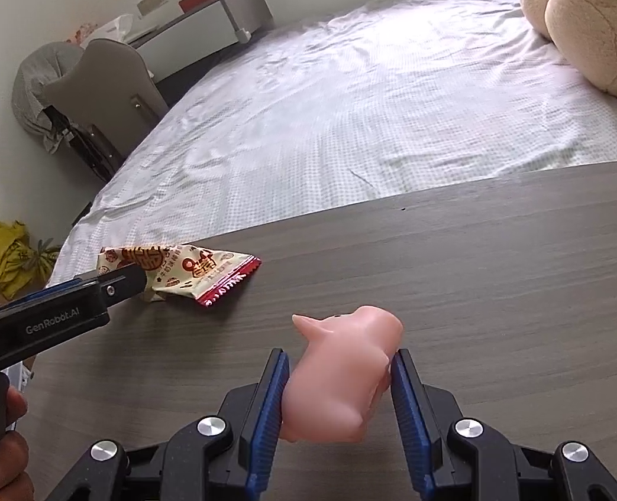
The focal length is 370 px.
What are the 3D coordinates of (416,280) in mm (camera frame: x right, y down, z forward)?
(50, 14, 163)

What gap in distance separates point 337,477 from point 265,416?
0.197 ft

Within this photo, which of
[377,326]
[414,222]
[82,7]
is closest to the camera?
[377,326]

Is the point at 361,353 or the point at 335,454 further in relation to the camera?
the point at 335,454

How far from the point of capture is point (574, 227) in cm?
14.3

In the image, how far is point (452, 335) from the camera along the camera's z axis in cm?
13.7

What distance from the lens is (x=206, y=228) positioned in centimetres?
44.9

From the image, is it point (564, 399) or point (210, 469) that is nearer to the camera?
point (210, 469)

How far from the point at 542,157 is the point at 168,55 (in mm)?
1364

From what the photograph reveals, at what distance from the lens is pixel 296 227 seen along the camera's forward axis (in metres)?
0.22

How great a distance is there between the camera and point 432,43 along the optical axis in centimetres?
65.8

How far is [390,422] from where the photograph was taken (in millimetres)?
123

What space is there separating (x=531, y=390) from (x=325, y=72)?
0.75 m

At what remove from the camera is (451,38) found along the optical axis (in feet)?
2.15

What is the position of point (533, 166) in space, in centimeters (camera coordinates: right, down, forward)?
(22.2, -8.8, 30.6)

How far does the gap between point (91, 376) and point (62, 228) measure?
156.5 cm

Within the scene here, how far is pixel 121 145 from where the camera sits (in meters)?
1.26

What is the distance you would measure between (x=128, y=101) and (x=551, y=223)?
1.32 meters

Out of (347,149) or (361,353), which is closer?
(361,353)

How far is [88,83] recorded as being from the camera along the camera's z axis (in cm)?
99.6

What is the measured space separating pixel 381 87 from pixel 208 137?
35.4 cm

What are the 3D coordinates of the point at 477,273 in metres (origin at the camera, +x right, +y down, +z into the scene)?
(0.076, 0.010, 0.151)

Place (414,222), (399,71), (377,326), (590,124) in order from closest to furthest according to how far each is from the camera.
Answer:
(377,326) → (414,222) → (590,124) → (399,71)
